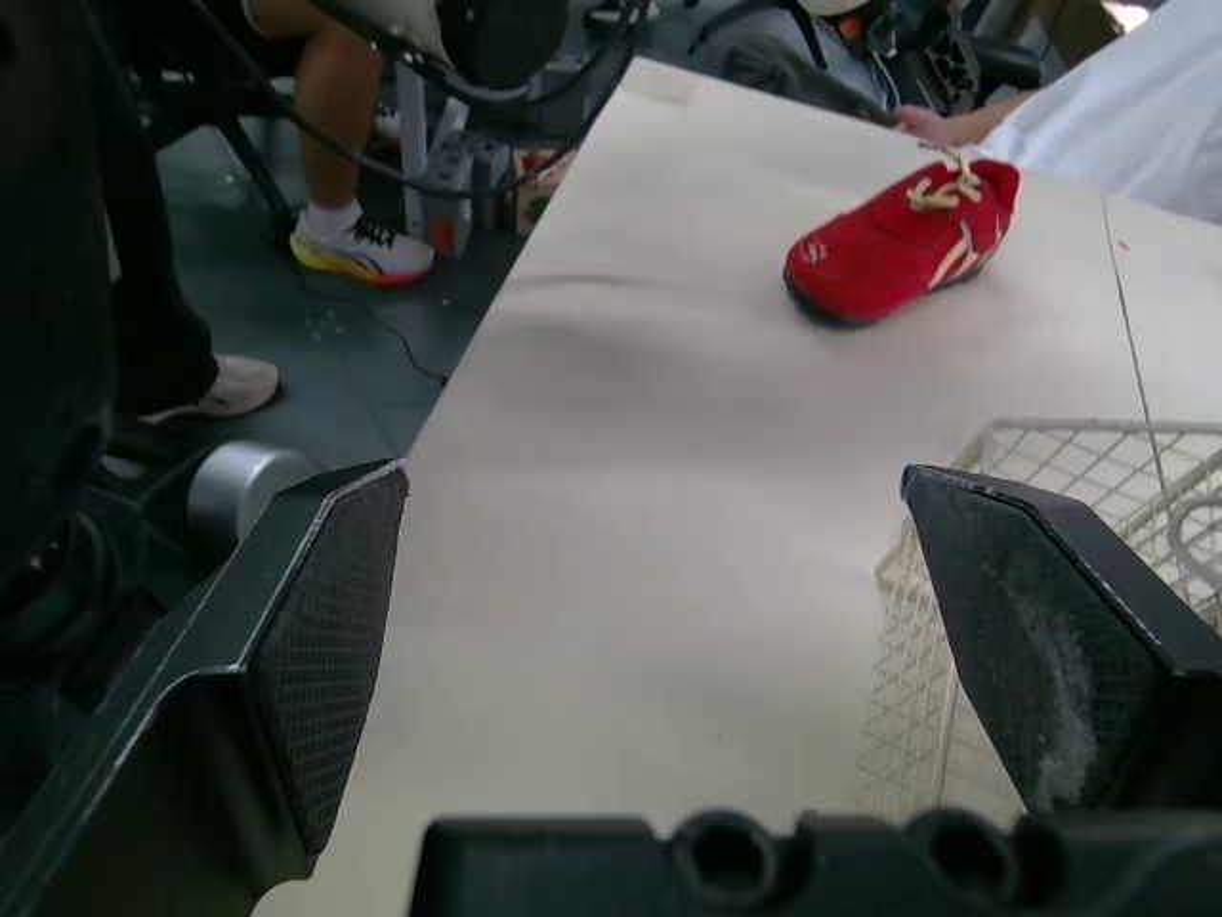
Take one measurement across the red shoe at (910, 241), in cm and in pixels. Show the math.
Physical size ≈ 6.6 cm
Edges: (882, 194), (939, 289)
Size in pixels = √((939 − 882)² + (289 − 194)²) = 111 px
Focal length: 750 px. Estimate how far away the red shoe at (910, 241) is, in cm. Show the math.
Depth = focal length × physical size ÷ size in pixels = 750 × 6.6 ÷ 111 = 44.6 cm
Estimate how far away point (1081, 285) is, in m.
0.484
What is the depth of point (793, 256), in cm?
43.2
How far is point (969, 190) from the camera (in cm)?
42.8
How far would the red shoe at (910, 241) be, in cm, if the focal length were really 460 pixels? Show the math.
Depth = focal length × physical size ÷ size in pixels = 460 × 6.6 ÷ 111 = 27.4 cm
